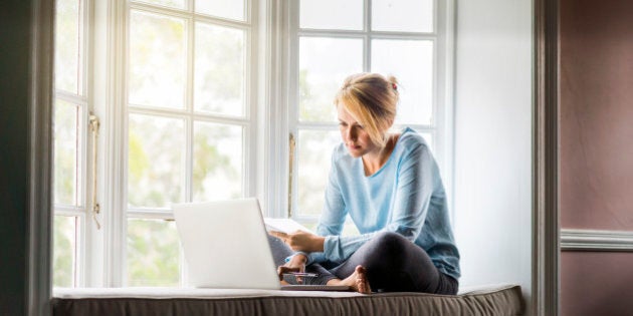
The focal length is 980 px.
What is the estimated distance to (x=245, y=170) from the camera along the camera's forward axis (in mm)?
3709

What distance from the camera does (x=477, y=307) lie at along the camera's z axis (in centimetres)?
324

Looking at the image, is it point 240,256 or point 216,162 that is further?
point 216,162

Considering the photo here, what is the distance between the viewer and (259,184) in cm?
371

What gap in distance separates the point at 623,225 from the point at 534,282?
0.57m

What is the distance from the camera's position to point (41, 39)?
2617mm

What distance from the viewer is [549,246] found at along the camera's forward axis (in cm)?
352

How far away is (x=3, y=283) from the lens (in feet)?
8.34

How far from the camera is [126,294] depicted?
8.89ft

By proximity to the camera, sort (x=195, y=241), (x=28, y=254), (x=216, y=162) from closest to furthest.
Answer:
(x=28, y=254)
(x=195, y=241)
(x=216, y=162)

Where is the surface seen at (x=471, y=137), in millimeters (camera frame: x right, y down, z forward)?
(604, -78, 3830)

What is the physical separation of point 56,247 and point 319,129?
1.15m

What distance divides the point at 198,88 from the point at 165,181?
37 centimetres

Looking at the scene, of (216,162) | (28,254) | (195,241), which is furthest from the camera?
(216,162)

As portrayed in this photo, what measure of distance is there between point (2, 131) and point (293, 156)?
56.0 inches

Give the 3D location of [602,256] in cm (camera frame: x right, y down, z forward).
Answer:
(110, 38, 380)

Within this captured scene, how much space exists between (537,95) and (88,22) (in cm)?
159

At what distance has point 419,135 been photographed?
3432mm

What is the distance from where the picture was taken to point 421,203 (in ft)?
10.8

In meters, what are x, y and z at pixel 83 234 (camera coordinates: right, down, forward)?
(-0.78, 0.26, 3.31)

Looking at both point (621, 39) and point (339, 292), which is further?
point (621, 39)

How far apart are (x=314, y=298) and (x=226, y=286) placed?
0.29m

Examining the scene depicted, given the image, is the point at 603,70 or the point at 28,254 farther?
the point at 603,70
